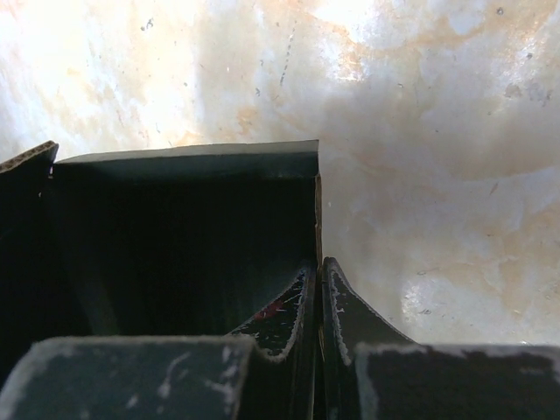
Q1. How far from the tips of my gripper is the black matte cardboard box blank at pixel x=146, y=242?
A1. 69 mm

